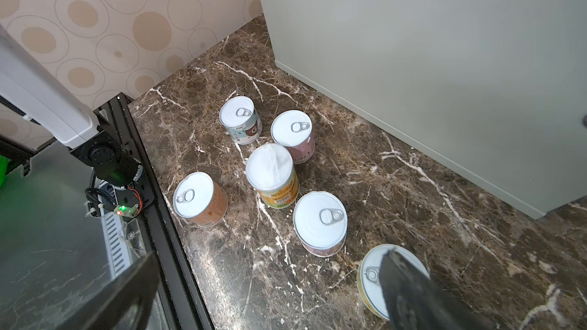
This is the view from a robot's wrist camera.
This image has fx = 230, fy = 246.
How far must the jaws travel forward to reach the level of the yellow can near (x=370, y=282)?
10.5 cm.
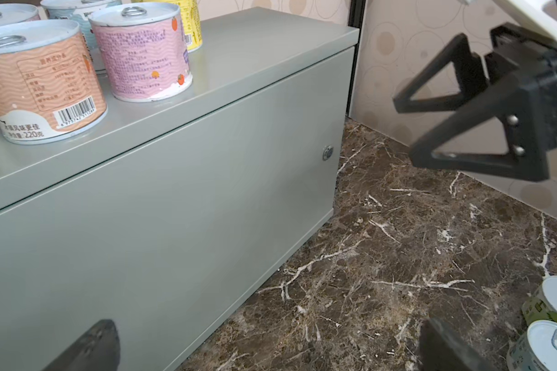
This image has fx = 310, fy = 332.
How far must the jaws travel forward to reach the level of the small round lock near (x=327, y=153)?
39.8 cm.
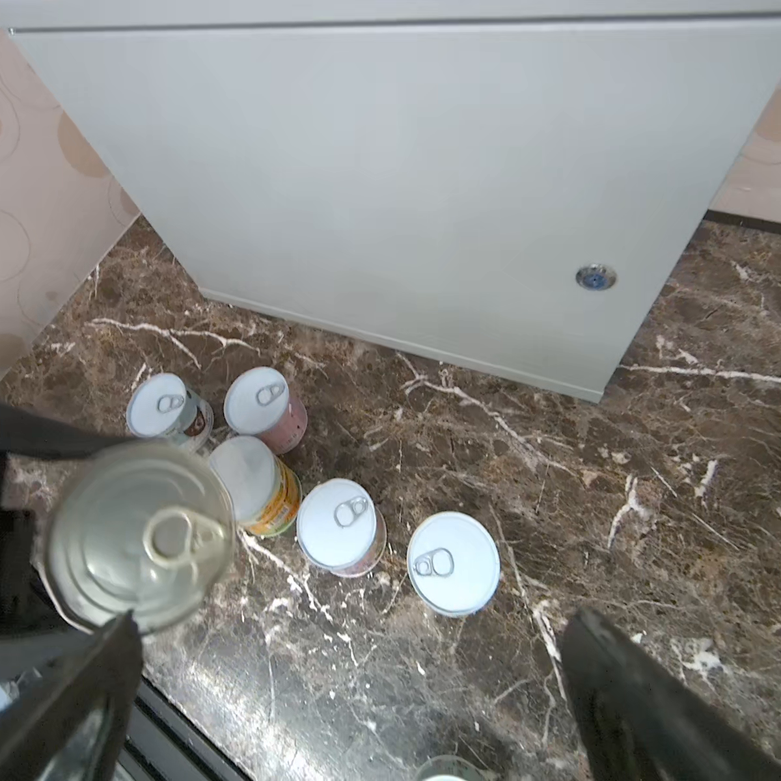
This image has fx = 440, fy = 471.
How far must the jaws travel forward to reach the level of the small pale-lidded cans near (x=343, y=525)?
24.0 cm.
